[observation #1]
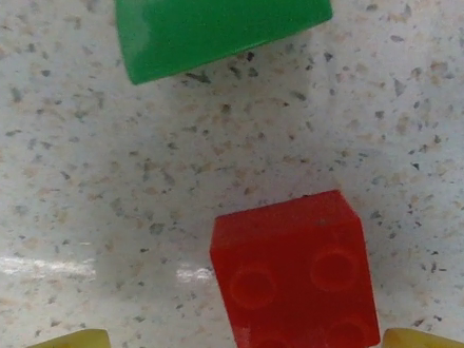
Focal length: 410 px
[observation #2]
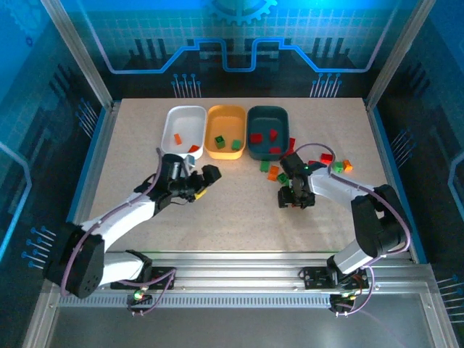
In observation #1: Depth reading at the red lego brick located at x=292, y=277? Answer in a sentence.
That's 8.2 cm.
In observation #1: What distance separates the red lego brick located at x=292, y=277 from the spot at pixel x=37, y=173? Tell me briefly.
Looks like 6.5 cm.
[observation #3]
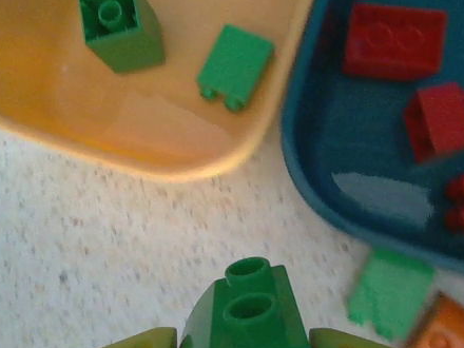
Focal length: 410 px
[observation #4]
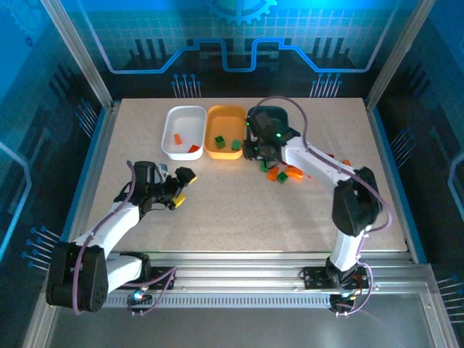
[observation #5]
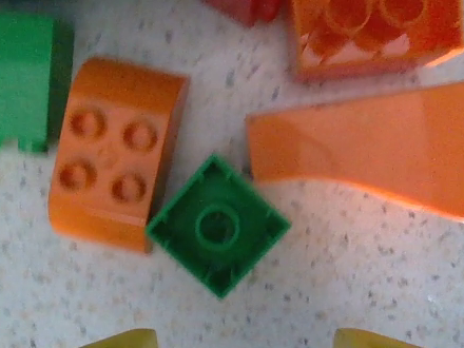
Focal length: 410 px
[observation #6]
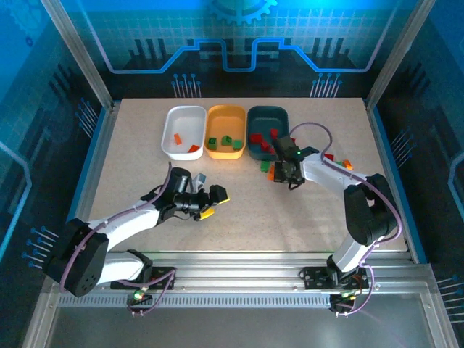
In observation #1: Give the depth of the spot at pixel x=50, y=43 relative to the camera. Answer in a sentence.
That's 9.2 cm.
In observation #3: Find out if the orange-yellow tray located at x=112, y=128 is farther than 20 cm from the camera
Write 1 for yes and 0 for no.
1
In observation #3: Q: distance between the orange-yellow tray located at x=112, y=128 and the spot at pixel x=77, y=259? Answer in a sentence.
They're about 8.2 cm apart.
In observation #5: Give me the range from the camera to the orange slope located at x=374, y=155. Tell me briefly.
Close to 11.1 cm.
